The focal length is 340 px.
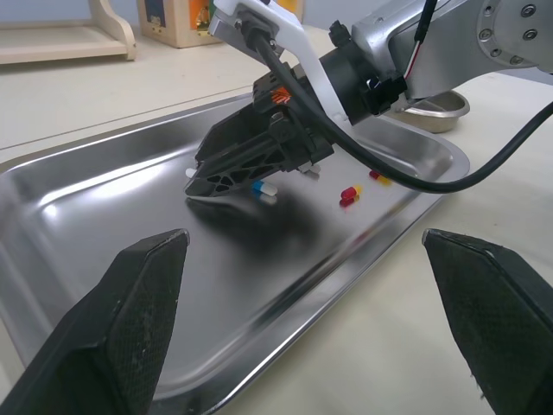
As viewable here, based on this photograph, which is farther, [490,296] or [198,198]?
[198,198]

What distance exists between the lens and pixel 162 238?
88 mm

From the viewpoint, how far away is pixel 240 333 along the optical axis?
15.6 centimetres

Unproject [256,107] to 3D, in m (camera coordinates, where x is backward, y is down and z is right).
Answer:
(-0.196, -0.058, -0.013)

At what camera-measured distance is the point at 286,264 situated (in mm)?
193

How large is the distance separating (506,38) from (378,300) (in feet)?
0.482

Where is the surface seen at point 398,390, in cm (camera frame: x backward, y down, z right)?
(-14.1, 7.6, 5.0)

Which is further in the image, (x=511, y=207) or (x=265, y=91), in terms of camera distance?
(x=511, y=207)

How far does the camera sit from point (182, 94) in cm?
39.1

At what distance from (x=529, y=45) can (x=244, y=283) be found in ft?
0.616

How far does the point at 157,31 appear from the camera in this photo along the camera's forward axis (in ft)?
1.850

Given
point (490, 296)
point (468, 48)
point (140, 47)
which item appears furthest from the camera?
point (140, 47)

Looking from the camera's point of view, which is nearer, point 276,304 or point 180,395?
point 180,395

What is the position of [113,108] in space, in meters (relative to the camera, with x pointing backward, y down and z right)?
(-0.349, -0.103, -0.172)

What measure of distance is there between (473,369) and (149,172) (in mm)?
240

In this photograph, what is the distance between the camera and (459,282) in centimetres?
8.4

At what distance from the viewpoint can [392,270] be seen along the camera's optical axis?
7.70 inches

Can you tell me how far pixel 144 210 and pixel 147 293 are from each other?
0.164 m

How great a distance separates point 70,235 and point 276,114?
14.0 centimetres

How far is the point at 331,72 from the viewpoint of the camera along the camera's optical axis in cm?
18.7

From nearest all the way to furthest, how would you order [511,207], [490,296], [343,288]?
[490,296], [343,288], [511,207]

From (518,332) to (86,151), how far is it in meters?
0.258

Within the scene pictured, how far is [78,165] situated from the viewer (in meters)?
0.234
